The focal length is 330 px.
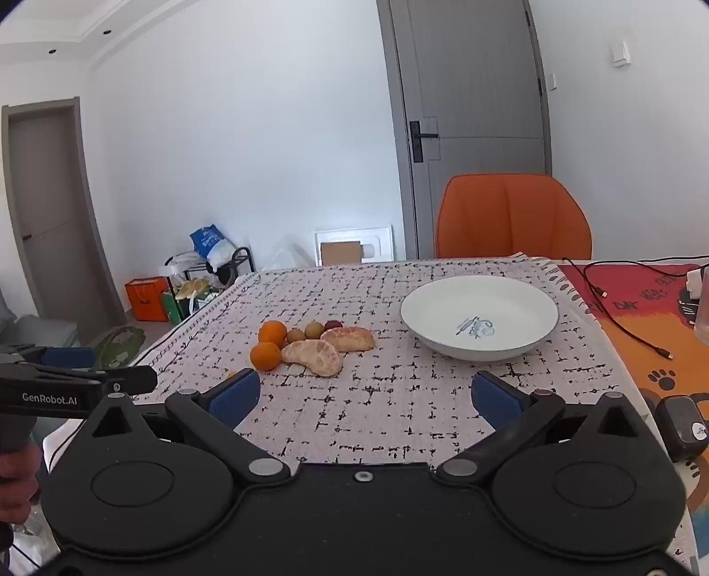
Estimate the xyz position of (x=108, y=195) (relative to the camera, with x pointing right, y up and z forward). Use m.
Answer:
(-2.151, 0.819, 2.083)

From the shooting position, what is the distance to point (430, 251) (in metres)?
1.909

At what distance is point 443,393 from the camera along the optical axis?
12.70 inches

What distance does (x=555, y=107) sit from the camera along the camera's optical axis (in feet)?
4.396

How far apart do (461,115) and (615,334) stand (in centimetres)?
159.3

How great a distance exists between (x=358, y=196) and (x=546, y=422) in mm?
1887

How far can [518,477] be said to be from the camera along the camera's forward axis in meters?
0.049

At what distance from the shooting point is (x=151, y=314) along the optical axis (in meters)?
2.307

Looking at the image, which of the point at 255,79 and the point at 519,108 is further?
the point at 255,79

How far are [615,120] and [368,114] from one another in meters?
1.278

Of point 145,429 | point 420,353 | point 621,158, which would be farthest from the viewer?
point 621,158

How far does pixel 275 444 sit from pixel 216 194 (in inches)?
82.01

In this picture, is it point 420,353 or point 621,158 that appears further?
point 621,158

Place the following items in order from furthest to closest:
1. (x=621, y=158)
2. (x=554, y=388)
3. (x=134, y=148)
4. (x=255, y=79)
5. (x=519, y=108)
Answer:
(x=134, y=148)
(x=255, y=79)
(x=519, y=108)
(x=621, y=158)
(x=554, y=388)

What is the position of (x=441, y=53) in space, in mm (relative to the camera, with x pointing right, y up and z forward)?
(422, 1311, 1433)

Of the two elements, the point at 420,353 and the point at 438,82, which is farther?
the point at 438,82

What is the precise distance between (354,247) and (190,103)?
1.503 meters

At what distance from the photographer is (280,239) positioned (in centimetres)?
204.9

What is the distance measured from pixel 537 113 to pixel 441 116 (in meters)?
0.564

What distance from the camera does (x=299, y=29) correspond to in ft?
4.823

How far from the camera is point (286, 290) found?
63.0 centimetres

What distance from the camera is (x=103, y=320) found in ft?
7.228

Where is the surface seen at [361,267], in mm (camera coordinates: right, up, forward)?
(-5, 52, 695)
